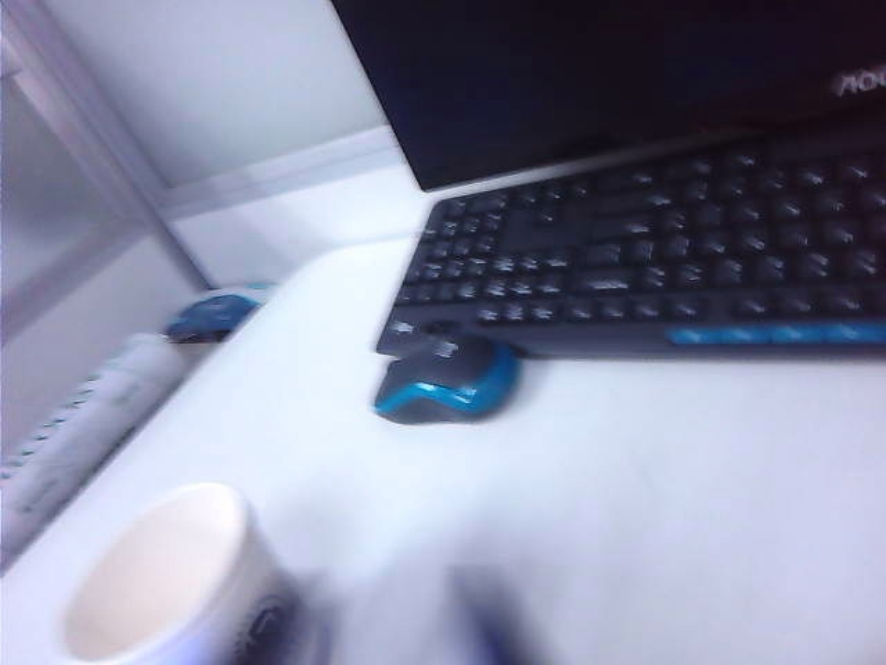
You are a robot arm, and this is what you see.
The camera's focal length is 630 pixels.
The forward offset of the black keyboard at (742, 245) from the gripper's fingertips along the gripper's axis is 9.4 in.
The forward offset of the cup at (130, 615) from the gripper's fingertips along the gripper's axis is 3.1 in.
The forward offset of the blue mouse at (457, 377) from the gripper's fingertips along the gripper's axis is 8.7 in.
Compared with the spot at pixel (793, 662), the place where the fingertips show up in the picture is higher.
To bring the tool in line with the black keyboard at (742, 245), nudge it right.
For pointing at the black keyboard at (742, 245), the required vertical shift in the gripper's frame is down.
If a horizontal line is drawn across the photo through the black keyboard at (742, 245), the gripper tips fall below it.
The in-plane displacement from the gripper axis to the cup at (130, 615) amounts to 4.3 in to the left and 5.1 in down.
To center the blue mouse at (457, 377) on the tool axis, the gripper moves 0.3 in to the right and 4.8 in down.
